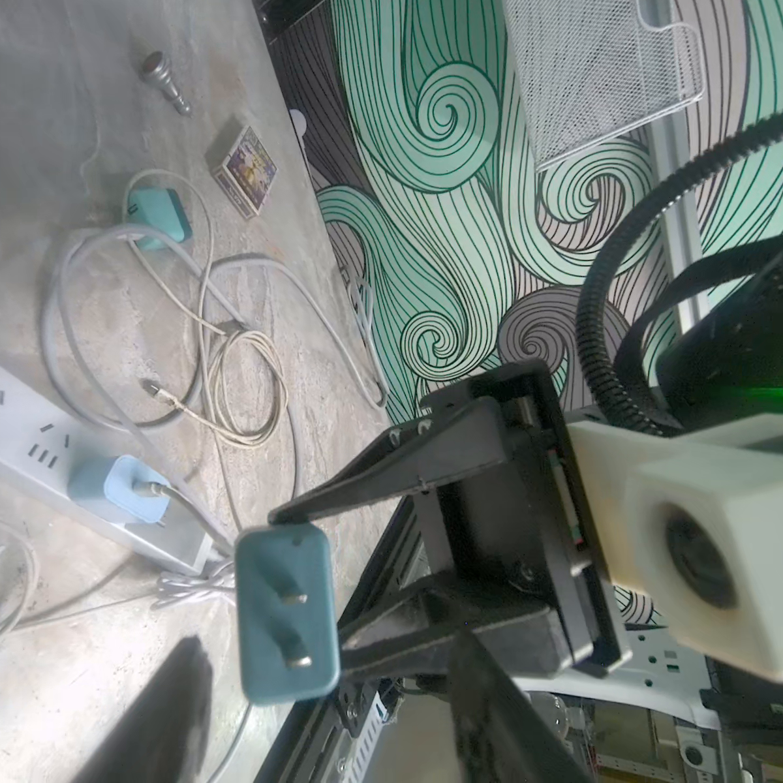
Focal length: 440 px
How far ahead, along the approach direction, is the small light blue plug-in charger at pixel <115, 492> from the gripper fingers? Roughly is fine. Spell it out.

one hundred forty-four millimetres

For the next grasp on the small light blue plug-in charger at pixel <115, 492>, shift left or shift right?

left

